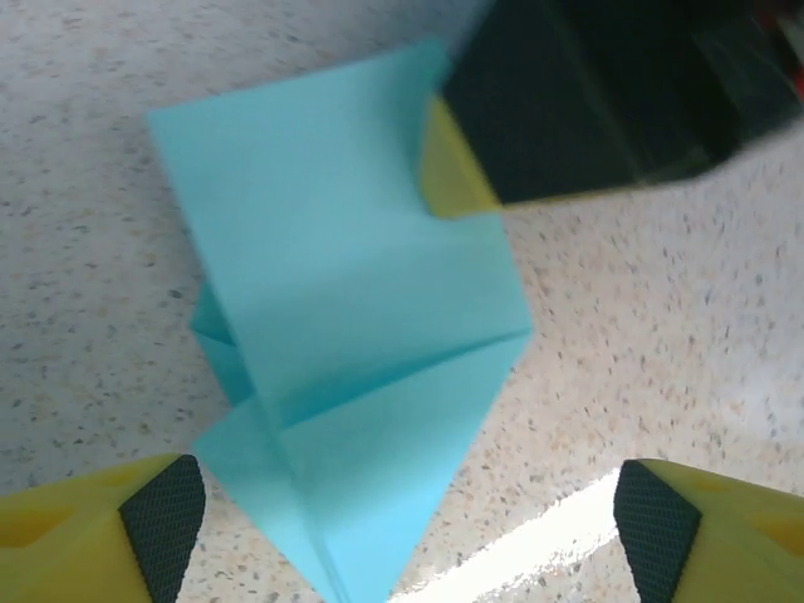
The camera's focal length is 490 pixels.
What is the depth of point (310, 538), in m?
0.173
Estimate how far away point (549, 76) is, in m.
0.109
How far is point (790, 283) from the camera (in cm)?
22.7
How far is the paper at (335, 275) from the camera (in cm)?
16.6
